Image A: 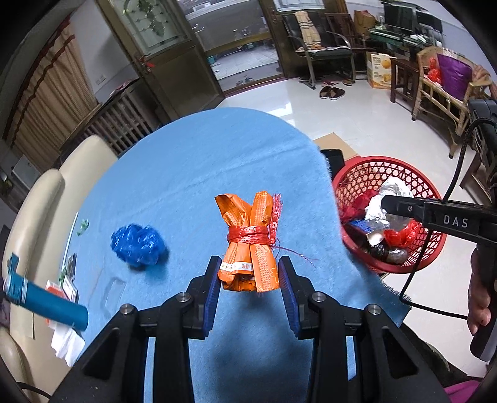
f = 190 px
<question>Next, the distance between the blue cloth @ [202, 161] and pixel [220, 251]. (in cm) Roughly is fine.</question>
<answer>22</answer>
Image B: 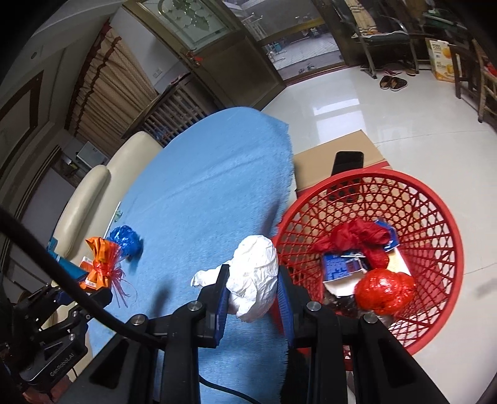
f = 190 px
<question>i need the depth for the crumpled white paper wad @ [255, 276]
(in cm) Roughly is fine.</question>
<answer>10</answer>
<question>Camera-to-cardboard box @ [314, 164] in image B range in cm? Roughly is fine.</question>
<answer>44</answer>
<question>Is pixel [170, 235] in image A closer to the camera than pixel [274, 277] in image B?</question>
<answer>no</answer>
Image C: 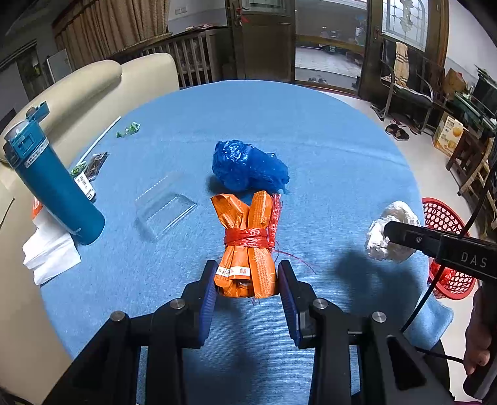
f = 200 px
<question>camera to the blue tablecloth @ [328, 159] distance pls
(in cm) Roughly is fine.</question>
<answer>32</answer>
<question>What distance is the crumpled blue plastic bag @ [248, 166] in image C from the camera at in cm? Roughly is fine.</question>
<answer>24</answer>
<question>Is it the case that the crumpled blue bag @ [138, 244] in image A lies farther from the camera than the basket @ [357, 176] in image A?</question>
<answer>no</answer>
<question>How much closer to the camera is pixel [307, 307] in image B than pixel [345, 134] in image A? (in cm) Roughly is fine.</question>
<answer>110</answer>
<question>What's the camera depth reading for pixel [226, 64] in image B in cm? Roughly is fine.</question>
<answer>144</answer>
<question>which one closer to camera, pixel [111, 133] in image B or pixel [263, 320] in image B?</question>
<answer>pixel [263, 320] in image B</answer>
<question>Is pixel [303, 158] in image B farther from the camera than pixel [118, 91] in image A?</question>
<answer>no</answer>
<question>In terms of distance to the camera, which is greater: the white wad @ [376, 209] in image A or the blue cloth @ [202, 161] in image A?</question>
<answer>blue cloth</answer>
